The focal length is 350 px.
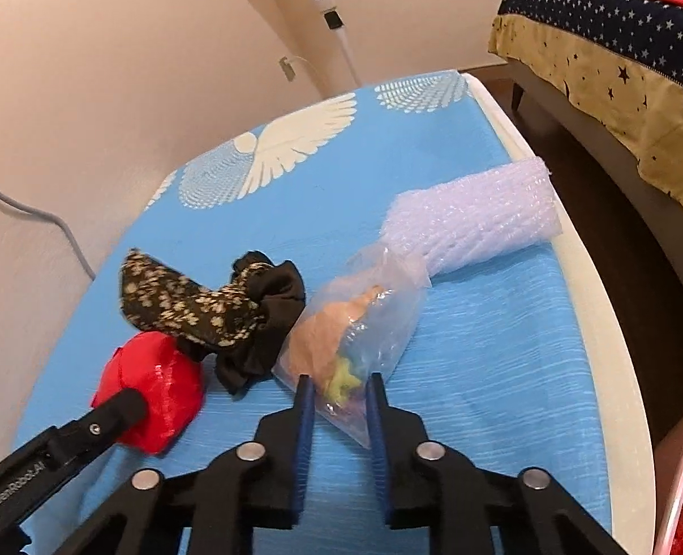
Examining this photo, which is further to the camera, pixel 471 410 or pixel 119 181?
pixel 119 181

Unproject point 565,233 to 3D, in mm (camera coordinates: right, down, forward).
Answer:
(105, -22, 138)

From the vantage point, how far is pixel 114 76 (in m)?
0.401

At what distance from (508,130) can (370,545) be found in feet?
0.867

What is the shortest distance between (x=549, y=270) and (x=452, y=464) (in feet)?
0.320

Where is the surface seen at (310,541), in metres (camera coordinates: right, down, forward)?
(-0.011, 0.094, 0.098)

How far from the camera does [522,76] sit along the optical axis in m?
0.730

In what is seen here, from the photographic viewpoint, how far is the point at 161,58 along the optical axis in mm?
507

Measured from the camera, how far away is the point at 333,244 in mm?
211

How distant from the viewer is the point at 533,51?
0.575 meters

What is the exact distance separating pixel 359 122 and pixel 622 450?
0.349m

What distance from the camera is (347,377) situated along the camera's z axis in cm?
12.2

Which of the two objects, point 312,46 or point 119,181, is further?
point 312,46

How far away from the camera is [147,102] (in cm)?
47.9

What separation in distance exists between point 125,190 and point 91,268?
13.4 cm

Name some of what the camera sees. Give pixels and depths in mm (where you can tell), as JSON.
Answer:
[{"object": "scrunchie", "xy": [226, 315], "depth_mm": 141}, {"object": "star blanket", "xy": [679, 72]}, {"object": "wad", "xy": [164, 383], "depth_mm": 156}, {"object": "clear plastic bag", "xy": [373, 315]}]

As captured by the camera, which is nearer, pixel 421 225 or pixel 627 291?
pixel 421 225

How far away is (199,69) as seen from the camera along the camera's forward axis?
2.025ft
